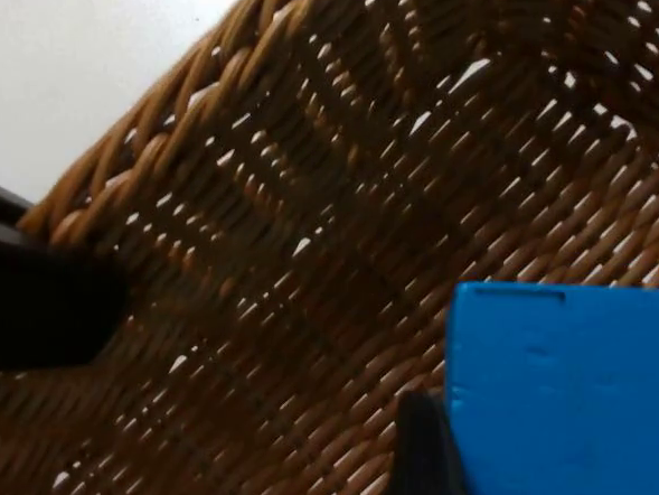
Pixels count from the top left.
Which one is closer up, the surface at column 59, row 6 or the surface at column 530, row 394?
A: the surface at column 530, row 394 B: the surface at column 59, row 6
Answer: A
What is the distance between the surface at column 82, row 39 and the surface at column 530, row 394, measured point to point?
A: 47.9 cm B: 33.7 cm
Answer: B
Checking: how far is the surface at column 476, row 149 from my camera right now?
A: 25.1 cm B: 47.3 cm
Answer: A
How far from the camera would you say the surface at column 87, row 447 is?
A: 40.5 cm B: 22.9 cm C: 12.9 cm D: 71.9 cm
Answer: B
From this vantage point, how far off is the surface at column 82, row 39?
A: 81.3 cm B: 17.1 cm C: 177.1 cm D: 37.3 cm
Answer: D
